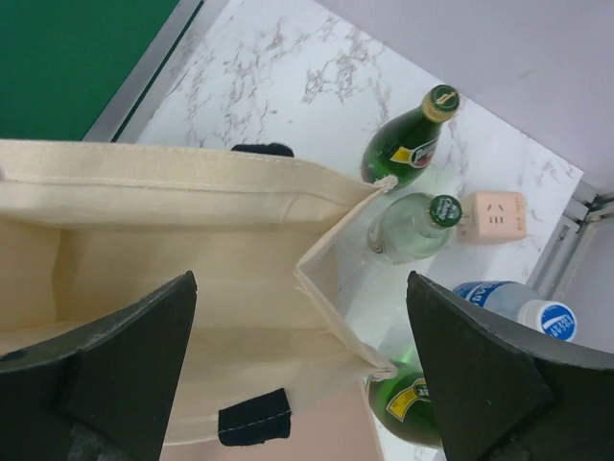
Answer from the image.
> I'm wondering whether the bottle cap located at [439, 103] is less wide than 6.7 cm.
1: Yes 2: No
1
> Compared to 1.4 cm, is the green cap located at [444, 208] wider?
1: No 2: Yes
2
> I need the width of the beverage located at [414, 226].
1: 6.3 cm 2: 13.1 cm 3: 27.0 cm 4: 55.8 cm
1
